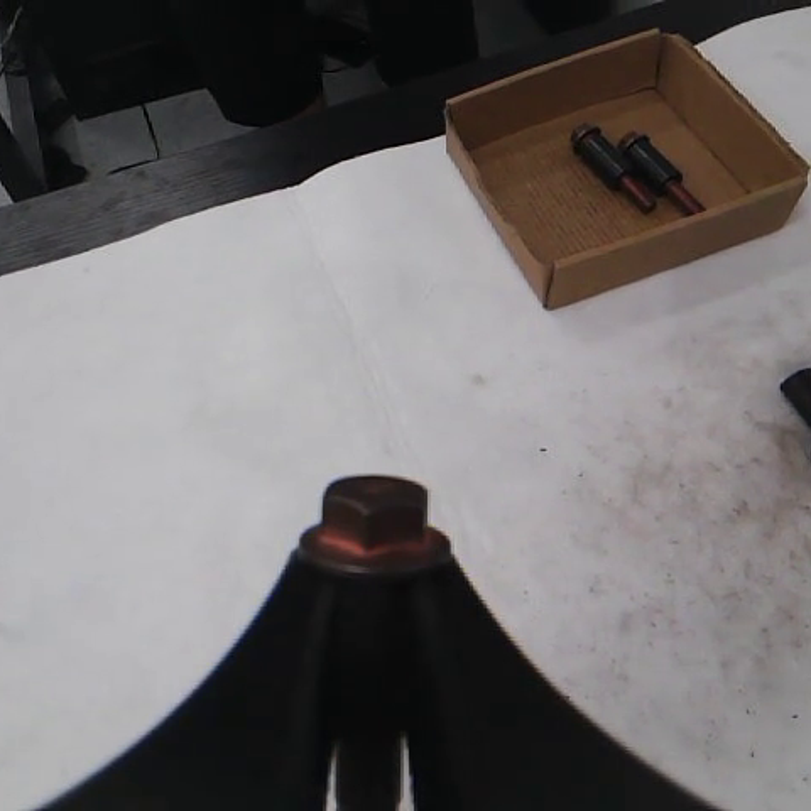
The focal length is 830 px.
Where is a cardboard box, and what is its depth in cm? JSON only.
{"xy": [676, 232], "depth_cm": 45.1}
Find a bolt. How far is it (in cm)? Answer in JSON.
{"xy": [372, 512], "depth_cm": 10.8}
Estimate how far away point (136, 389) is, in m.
0.478
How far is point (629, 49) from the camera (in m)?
0.537
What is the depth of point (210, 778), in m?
0.063
